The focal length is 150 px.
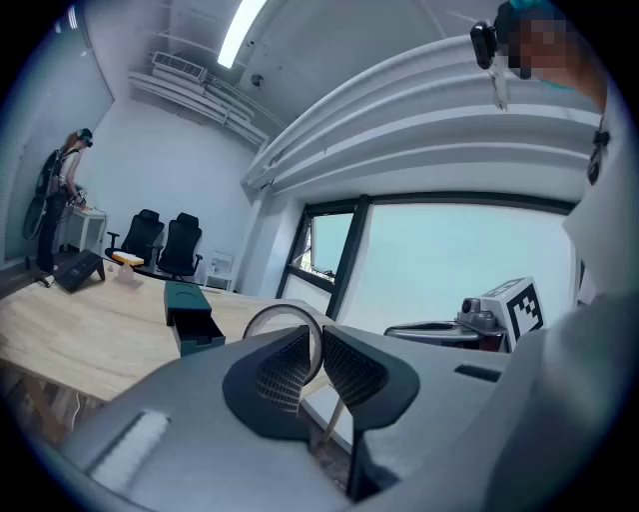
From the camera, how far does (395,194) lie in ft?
3.86

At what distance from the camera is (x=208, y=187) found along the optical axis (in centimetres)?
207.2

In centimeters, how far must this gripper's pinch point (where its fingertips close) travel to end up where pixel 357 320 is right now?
125.0

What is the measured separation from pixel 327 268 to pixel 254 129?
98.32 inches

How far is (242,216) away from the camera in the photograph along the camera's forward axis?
2.56m

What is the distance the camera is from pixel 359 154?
1143mm

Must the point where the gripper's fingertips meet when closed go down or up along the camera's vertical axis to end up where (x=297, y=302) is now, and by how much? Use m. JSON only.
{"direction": "down", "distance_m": 0.321}

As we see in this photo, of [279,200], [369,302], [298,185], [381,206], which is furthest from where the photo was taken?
[279,200]

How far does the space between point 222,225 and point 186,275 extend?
106.9 cm

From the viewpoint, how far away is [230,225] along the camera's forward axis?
2.44 metres

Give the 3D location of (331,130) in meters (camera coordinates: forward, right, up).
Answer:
(0.933, 0.098, 0.911)

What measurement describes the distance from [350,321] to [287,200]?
1.66 m

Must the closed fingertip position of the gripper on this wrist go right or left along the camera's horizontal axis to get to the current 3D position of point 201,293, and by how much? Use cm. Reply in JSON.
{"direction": "left", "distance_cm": 50.2}

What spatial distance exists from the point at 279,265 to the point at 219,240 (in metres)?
1.33

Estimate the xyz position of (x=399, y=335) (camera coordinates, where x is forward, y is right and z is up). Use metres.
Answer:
(0.142, 0.089, -0.090)

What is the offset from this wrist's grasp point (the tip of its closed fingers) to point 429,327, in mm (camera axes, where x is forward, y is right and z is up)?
(50, 138, -44)

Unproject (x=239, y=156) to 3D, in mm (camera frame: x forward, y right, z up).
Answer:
(2293, -1457, 1775)

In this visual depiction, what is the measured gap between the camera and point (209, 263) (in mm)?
2288

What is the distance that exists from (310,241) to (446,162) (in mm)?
1752

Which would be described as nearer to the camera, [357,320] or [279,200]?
[357,320]

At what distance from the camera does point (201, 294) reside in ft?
1.71

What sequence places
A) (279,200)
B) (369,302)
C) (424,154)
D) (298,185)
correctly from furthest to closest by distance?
(279,200) > (298,185) > (369,302) > (424,154)

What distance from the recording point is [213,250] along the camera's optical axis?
2305mm

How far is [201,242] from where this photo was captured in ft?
7.05

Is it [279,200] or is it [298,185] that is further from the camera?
[279,200]

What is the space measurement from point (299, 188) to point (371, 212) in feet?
3.22

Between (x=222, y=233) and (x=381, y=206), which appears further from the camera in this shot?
(x=222, y=233)
